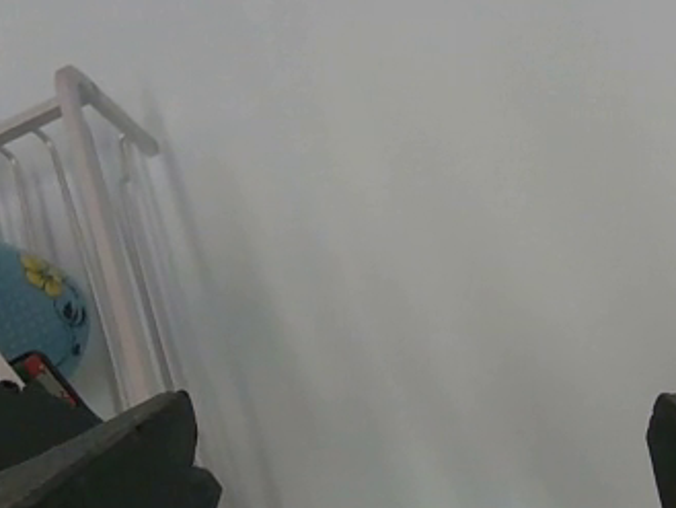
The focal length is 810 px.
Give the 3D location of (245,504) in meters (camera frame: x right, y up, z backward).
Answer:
(-0.049, -0.130, -0.418)

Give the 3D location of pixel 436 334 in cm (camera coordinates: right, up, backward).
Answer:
(5.2, -4.2, -42.3)

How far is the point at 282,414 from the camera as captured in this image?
43.1cm

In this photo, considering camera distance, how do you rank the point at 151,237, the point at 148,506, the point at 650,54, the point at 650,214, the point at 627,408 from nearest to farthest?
1. the point at 148,506
2. the point at 627,408
3. the point at 650,214
4. the point at 650,54
5. the point at 151,237

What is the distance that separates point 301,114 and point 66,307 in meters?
0.174

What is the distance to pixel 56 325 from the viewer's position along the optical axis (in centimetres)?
42.7

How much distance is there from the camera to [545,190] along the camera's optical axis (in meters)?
0.435

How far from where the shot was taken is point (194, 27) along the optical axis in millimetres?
541

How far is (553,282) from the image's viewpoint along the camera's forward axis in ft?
1.363

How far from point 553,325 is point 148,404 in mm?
304

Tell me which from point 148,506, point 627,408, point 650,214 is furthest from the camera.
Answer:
point 650,214

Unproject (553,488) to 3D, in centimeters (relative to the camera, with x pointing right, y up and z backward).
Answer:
(10.5, -11.4, -37.8)

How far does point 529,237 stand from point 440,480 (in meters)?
0.137

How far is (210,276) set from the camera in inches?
18.53

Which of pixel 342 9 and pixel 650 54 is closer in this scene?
pixel 650 54

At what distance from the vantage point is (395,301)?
43.6cm

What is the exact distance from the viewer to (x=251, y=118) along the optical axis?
1.645 feet

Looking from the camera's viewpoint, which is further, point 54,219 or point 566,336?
point 54,219

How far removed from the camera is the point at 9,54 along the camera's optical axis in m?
0.578

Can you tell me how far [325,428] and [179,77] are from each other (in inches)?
9.75

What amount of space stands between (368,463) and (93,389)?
0.543 feet

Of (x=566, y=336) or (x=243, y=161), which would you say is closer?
(x=566, y=336)
